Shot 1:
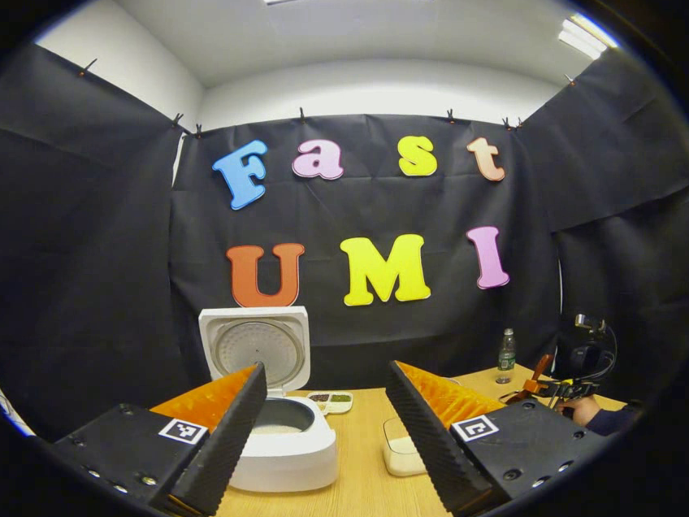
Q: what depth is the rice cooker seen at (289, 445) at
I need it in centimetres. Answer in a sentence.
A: Measured from the camera, the rice cooker seen at (289, 445) is 28.2 cm away.
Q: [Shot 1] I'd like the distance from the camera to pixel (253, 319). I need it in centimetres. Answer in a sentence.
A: The z-distance from the camera to pixel (253, 319) is 48.6 cm.
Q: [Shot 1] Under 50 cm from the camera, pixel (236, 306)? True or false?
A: False.
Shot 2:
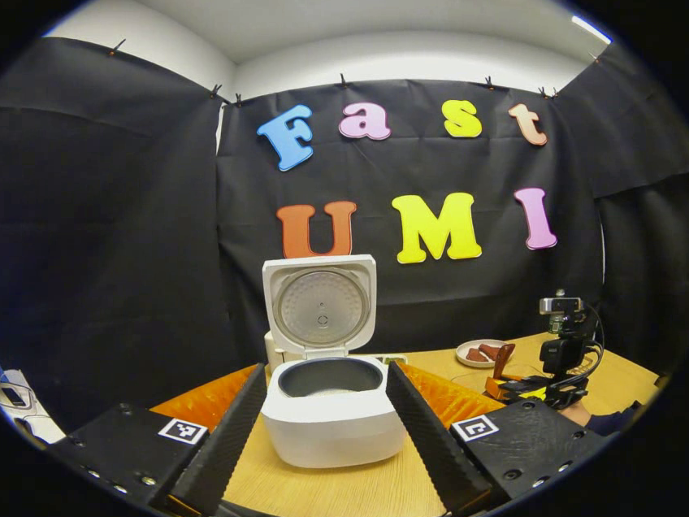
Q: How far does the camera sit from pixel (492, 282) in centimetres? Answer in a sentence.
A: Relative to the camera, pixel (492, 282) sits at a depth of 91.2 cm.
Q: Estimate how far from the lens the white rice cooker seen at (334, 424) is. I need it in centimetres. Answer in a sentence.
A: The distance between the camera and the white rice cooker seen at (334, 424) comes out to 26.5 cm.
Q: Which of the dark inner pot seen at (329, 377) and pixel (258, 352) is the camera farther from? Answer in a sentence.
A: Of the dark inner pot seen at (329, 377) and pixel (258, 352), the one sitting further away is pixel (258, 352).
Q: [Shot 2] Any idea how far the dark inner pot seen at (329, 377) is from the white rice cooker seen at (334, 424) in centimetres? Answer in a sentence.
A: The actual distance between the dark inner pot seen at (329, 377) and the white rice cooker seen at (334, 424) is close to 25.5 cm.
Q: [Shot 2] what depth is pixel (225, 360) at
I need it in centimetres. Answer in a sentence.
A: The z-distance from the camera to pixel (225, 360) is 92.1 cm.
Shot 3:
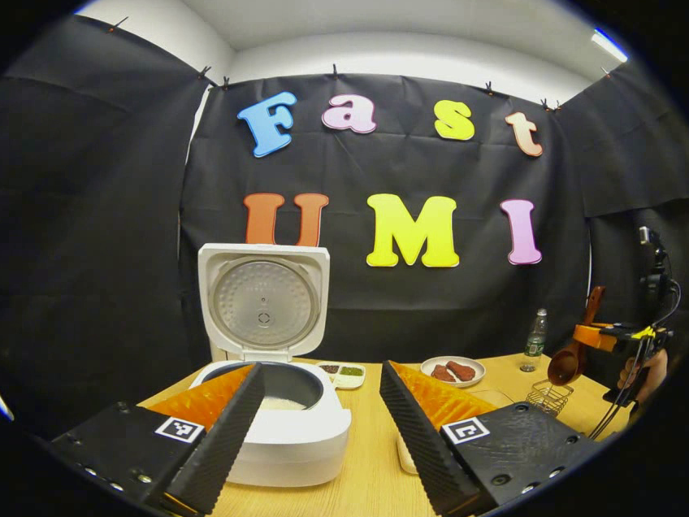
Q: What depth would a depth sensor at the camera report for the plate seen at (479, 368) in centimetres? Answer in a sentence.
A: The photo places the plate seen at (479, 368) at a depth of 64.6 cm.
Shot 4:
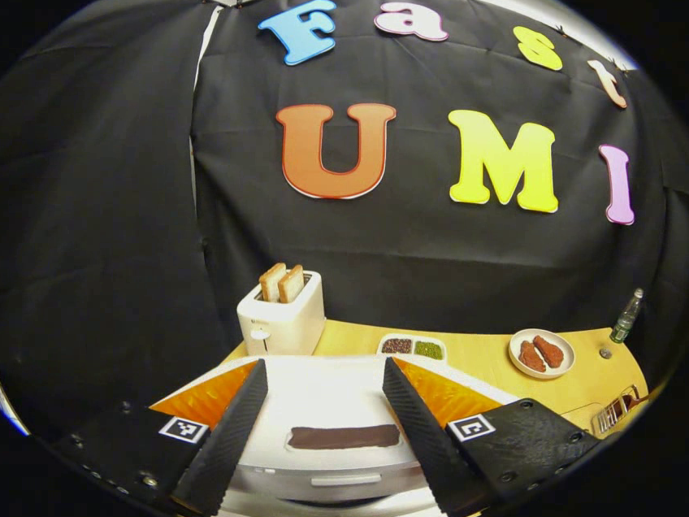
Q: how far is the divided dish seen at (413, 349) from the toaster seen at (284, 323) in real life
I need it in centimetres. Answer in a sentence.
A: Measured point to point, the toaster seen at (284, 323) and the divided dish seen at (413, 349) are 31.2 cm apart.
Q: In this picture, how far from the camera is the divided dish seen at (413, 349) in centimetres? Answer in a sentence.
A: Measured from the camera, the divided dish seen at (413, 349) is 54.7 cm away.
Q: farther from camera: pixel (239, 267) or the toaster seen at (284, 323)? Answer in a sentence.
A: Checking pixel (239, 267) against the toaster seen at (284, 323), the farther from the camera turns out to be pixel (239, 267).
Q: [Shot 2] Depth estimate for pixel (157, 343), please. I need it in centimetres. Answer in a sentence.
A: Pixel (157, 343) appears at a camera distance of 65.8 cm.
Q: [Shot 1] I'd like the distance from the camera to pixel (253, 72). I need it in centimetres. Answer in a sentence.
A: The photo places pixel (253, 72) at a depth of 155.9 cm.
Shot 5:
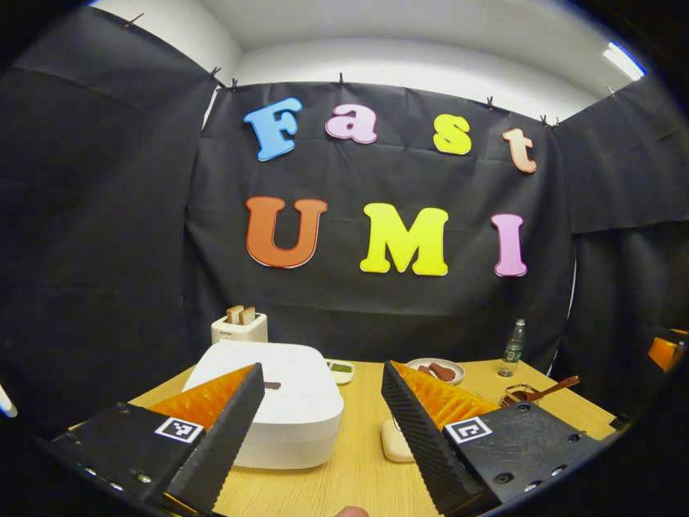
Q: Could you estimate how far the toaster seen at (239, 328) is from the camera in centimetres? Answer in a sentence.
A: Seen from the camera, the toaster seen at (239, 328) lies at a depth of 63.1 cm.
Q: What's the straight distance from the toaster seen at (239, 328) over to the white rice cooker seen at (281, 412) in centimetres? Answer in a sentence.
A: The distance from the toaster seen at (239, 328) to the white rice cooker seen at (281, 412) is 41.7 cm.
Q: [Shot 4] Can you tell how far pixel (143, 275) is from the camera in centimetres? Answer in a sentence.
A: Along the camera's viewing axis, pixel (143, 275) is 53.9 cm out.
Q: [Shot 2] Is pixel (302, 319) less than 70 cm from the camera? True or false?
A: True.
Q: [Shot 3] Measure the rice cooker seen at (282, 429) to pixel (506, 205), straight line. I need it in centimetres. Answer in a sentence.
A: The rice cooker seen at (282, 429) and pixel (506, 205) sit about 107.7 cm from each other.
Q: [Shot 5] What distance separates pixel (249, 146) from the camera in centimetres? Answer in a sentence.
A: The z-distance from the camera to pixel (249, 146) is 96.7 cm.
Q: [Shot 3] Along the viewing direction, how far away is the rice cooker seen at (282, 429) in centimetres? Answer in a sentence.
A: Along the camera's viewing axis, the rice cooker seen at (282, 429) is 21.4 cm out.
